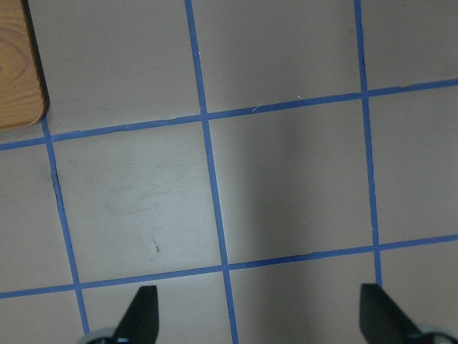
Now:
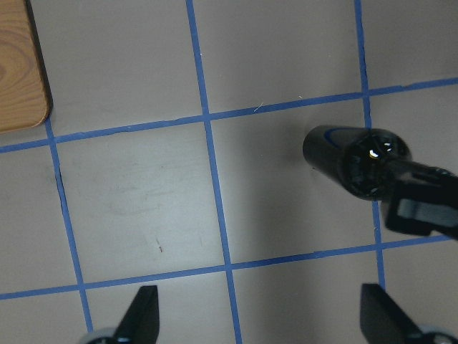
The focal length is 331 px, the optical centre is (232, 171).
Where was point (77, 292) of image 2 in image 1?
[73, 291]
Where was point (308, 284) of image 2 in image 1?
[306, 285]
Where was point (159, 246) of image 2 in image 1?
[156, 246]
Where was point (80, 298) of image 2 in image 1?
[76, 298]
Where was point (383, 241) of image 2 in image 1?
[380, 242]
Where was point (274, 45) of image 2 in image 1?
[273, 45]
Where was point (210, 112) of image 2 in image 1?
[208, 111]
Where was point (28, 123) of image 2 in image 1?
[25, 121]
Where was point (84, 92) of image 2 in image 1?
[81, 91]
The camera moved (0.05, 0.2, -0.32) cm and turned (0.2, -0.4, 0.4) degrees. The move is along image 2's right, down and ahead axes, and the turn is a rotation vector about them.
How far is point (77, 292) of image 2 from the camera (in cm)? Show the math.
In image 1: (73, 291)
Lens distortion: small
Corrected for the turn = (73, 291) rotated by (-0.2, 0.4, -0.4) degrees = (76, 293)
Parallax in x = 76 - 77 = -1 px, too small to triangulate
Depth by eye ≈ 53.9 cm
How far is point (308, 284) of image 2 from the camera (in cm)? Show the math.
In image 1: (306, 285)
Lens distortion: small
Corrected for the turn = (306, 285) rotated by (-0.2, 0.4, -0.4) degrees = (309, 286)
Parallax in y = 286 - 284 = 2 px, too small to triangulate
Depth by eye ≈ 53.3 cm
